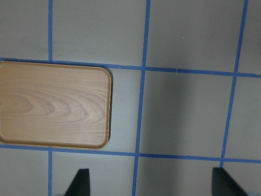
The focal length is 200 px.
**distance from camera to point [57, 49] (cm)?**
51.9 cm.

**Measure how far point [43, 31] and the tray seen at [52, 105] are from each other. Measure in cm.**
18.9 cm.

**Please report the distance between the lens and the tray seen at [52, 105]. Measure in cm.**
53.9 cm.

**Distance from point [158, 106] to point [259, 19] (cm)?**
33.7 cm.

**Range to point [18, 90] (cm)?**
53.4 cm.

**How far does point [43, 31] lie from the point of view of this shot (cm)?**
51.3 cm.

